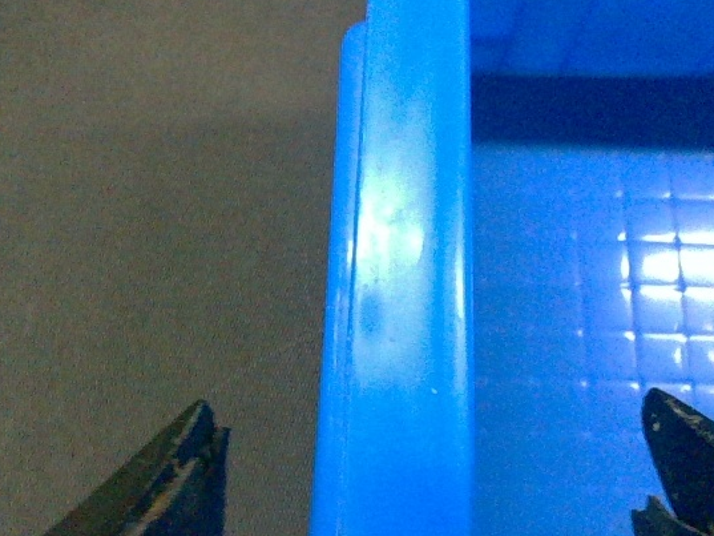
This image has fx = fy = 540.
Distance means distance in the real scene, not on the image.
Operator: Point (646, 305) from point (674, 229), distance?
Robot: 1.5 inches
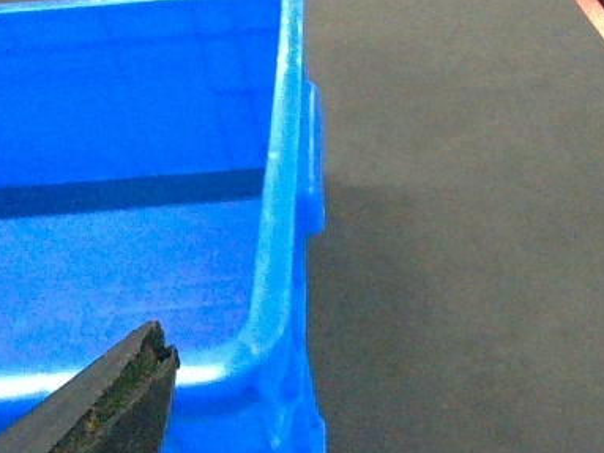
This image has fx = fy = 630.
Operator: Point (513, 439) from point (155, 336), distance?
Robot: 12.2 inches
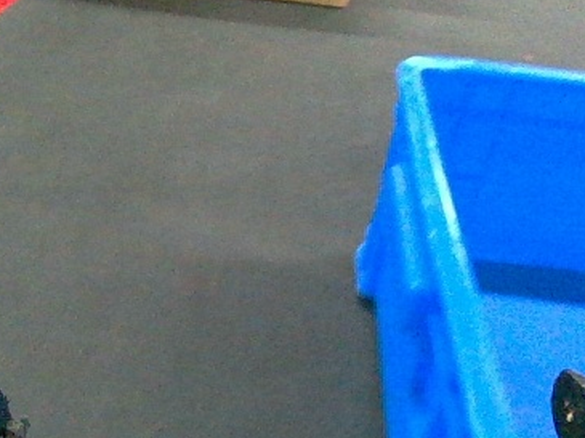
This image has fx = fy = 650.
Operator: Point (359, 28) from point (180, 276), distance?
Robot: 25.7 inches
